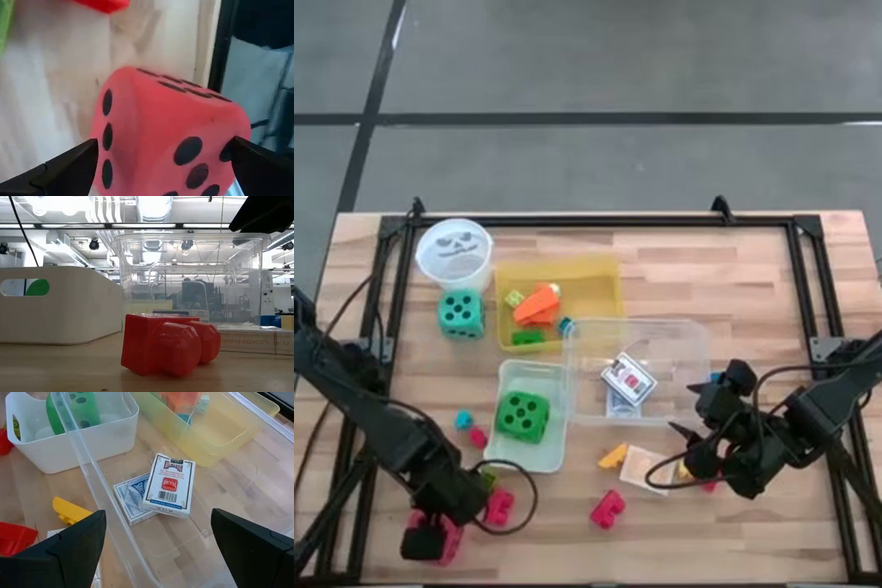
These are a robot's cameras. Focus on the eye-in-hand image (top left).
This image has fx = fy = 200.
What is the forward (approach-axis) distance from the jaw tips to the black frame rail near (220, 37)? The gripper's remaining advance to be level with the black frame rail near (220, 37) is 9.4 centimeters.
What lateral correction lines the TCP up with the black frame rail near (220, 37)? Measured sideways from the fingers, the position of the black frame rail near (220, 37) is 5.8 centimeters to the right.
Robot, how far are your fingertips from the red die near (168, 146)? The Euclidean distance from the gripper fingertips to the red die near (168, 146) is 2.5 centimeters.
